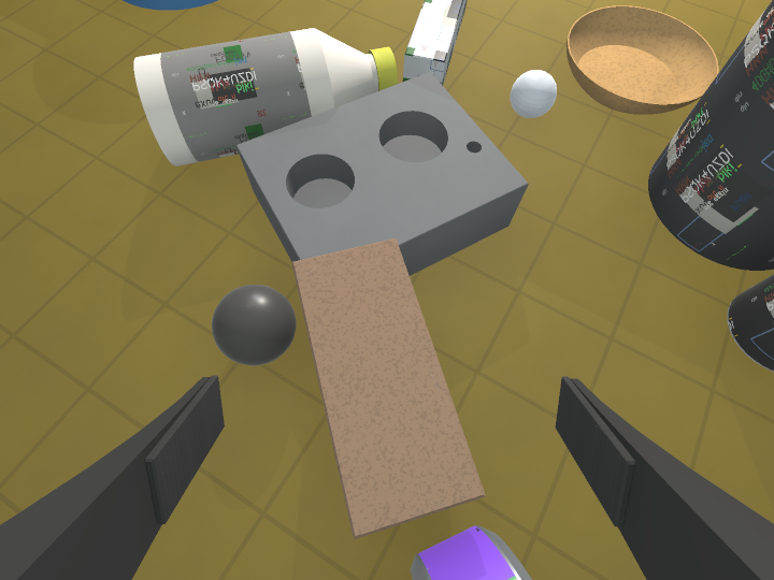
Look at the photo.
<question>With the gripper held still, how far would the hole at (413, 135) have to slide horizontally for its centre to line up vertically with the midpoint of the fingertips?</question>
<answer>About 173 mm.</answer>
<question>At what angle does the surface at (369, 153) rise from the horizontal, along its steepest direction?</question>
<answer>About 0°.</answer>
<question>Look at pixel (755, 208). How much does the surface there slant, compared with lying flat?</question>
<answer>About 87°.</answer>
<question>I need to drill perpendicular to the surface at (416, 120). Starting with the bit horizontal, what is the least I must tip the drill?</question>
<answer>About 0°.</answer>
